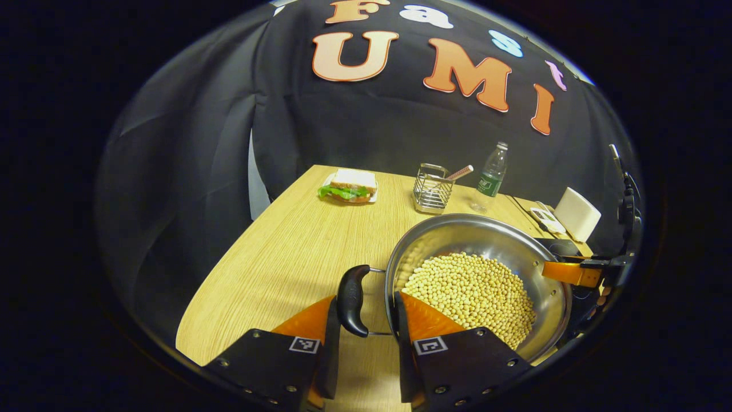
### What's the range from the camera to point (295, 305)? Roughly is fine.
Its depth is about 179 millimeters.

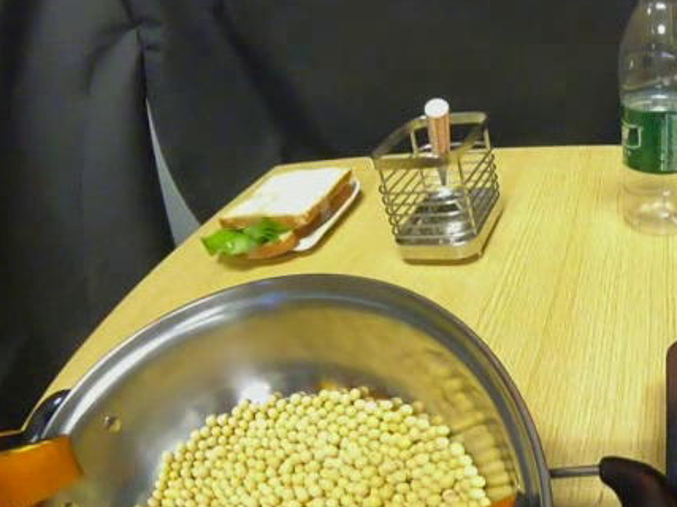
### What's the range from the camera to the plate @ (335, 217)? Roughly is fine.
Its depth is about 563 millimeters.

